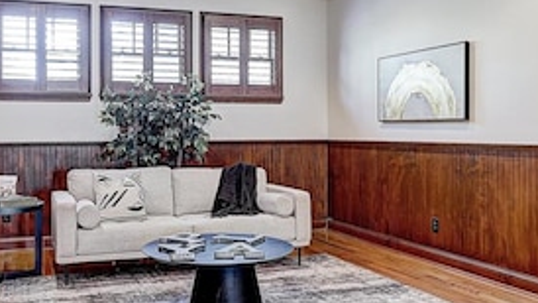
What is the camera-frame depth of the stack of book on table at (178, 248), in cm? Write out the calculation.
Opposite edges: (157, 250), (206, 247)
Actual size parallel to the image plane: about 33.6 cm
Size in pixels = sqrt((206 - 157)^2 + (250 - 247)^2) = 49 px
Focal length: about 620 px
Distance = focal length * actual size / size in pixels = 620 * 33.6 / 49 = 425.1 cm
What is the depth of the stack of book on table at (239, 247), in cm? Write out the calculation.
Opposite edges: (213, 241), (265, 241)
Actual size parallel to the image plane: about 34.7 cm
Size in pixels = 265 - 213 = 52 px
Distance = focal length * actual size / size in pixels = 620 * 34.7 / 52 = 413.7 cm
